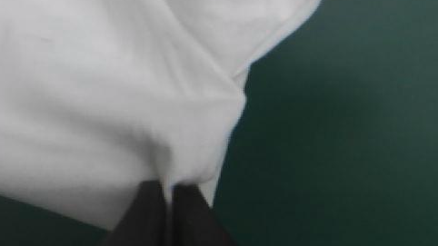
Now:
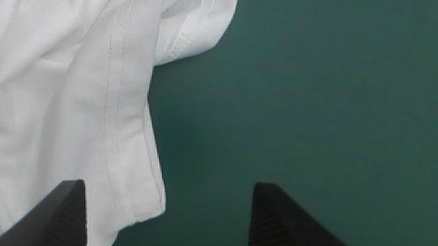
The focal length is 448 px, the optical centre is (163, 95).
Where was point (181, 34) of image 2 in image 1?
out of view
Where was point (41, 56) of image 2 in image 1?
out of view
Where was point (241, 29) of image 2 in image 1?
out of view
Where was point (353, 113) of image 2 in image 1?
out of view
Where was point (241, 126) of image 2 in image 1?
out of view
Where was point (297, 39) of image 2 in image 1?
out of view
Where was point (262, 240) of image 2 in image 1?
on the gripper
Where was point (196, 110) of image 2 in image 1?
out of view
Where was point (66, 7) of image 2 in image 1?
out of view
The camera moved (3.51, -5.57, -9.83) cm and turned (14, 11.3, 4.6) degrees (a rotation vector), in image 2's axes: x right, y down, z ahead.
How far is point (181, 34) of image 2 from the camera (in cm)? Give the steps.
Same point in image 1: out of view, so can't triangulate
Depth by eye ≈ 24.2 cm
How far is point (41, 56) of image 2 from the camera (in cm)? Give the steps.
Same point in image 1: out of view, so can't triangulate
Depth by eye ≈ 24.1 cm
